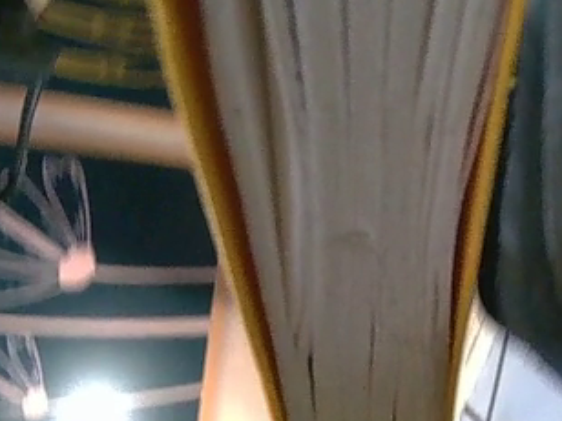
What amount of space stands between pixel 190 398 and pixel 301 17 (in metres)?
0.746

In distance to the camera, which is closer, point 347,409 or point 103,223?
point 347,409

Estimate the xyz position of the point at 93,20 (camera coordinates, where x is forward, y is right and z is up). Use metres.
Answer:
(0.688, -0.167, 0.169)

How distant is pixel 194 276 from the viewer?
0.739 m

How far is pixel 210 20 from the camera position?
0.154ft

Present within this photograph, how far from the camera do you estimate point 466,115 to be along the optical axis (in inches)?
2.03

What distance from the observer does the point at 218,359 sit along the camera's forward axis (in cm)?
75.6

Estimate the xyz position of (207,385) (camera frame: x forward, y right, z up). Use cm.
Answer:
(75.8, -7.8, -18.6)

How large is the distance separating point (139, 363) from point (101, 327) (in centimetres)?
5.4

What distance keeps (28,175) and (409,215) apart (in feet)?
2.259

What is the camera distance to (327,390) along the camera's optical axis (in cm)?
5.7

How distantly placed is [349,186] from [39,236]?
694 mm

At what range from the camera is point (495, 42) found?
0.051 metres

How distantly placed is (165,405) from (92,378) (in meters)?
0.079

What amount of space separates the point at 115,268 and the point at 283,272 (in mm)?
691

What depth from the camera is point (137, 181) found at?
2.347ft

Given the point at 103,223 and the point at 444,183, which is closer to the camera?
the point at 444,183

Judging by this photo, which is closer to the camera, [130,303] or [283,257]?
[283,257]

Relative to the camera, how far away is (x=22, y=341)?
71.5cm

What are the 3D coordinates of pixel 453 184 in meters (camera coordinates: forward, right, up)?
(0.053, 0.013, 0.002)

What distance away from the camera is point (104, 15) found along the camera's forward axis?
689 millimetres
